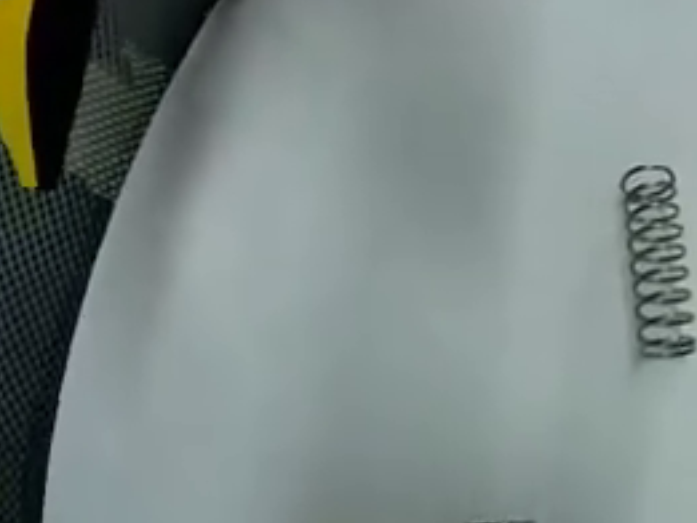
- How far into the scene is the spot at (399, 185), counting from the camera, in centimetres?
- about 16.5 centimetres
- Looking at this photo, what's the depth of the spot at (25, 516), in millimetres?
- about 171 millimetres
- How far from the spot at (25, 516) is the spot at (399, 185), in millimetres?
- about 177 millimetres
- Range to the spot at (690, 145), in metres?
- about 0.151 metres
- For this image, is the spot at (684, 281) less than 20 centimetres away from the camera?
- yes
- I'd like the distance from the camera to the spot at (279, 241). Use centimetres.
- about 16.7 centimetres
